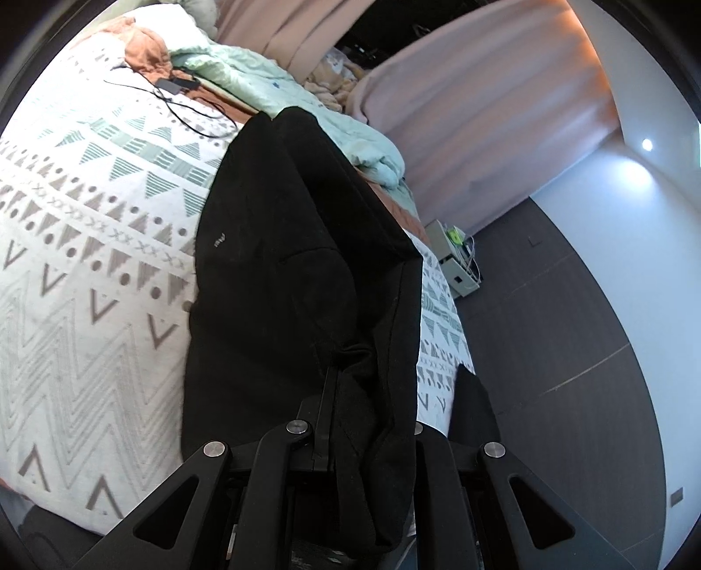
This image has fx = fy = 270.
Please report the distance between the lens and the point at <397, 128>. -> Close to 134.5 centimeters.
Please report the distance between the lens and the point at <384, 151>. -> Close to 110.4 centimeters.
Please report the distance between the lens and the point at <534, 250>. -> Close to 154.8 centimeters.
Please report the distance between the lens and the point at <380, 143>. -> Close to 115.1 centimeters.
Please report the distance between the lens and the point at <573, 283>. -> Close to 126.7 centimeters.
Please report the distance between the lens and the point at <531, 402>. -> Close to 123.5 centimeters.
